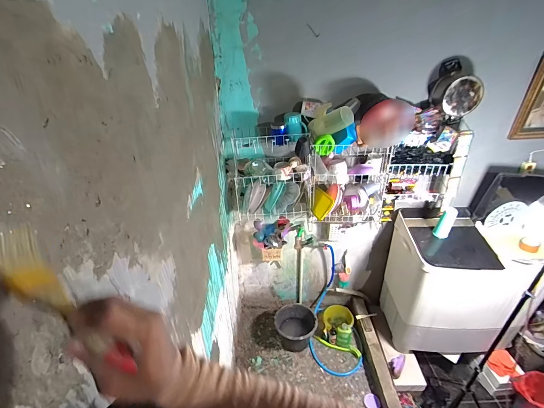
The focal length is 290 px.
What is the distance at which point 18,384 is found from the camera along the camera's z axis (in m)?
0.297

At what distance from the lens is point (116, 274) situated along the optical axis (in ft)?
1.596

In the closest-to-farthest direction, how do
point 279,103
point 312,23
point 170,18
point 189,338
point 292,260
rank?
point 170,18
point 189,338
point 279,103
point 312,23
point 292,260

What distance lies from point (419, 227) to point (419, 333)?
718 millimetres

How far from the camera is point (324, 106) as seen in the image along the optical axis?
1.461m

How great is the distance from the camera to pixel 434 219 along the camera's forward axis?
5.776ft

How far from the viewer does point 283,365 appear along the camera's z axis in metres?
2.069

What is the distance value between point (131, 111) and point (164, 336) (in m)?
0.415

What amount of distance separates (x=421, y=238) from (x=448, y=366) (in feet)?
3.231

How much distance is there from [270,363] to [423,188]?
154.8 centimetres

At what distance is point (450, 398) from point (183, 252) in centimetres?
201.0

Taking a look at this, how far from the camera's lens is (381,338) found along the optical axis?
82.18 inches

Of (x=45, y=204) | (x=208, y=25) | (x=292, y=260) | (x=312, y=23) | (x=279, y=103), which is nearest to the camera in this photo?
(x=45, y=204)

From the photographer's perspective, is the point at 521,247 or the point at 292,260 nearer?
the point at 521,247

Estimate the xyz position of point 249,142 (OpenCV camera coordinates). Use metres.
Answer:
(-0.117, -0.324, 1.541)

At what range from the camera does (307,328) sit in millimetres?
2155

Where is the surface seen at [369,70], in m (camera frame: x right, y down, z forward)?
(0.539, -0.737, 1.611)

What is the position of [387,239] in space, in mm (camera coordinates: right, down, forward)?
(783, 244, 1982)

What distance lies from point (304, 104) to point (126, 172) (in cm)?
115.9

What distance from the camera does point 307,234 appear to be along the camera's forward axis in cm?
199.0

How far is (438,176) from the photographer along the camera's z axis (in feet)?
5.413

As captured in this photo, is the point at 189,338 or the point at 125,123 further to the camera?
the point at 189,338

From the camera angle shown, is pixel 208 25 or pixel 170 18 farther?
pixel 208 25
